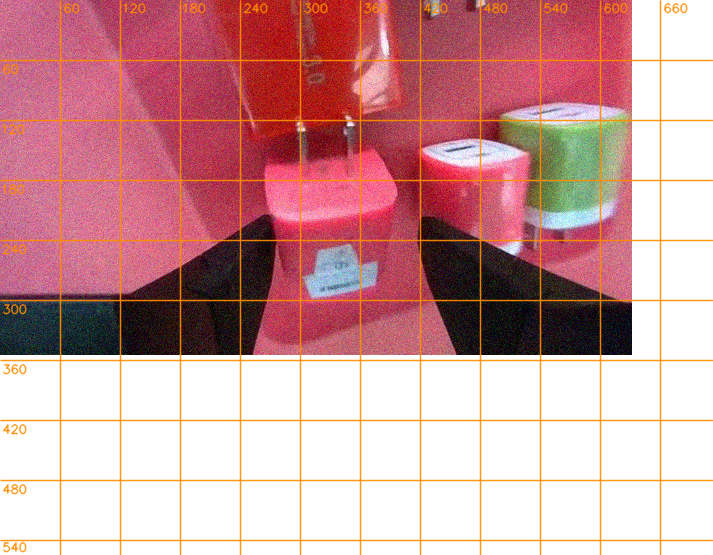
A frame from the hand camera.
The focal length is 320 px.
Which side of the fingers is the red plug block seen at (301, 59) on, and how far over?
Left by 0.5 inches

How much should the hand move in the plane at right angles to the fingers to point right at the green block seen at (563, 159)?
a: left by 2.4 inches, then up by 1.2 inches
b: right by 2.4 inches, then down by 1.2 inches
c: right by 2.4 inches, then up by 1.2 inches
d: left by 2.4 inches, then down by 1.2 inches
c

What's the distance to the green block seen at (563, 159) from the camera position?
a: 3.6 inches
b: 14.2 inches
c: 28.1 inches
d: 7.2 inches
a

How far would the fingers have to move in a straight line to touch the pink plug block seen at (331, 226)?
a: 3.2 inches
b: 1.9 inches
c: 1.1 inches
c

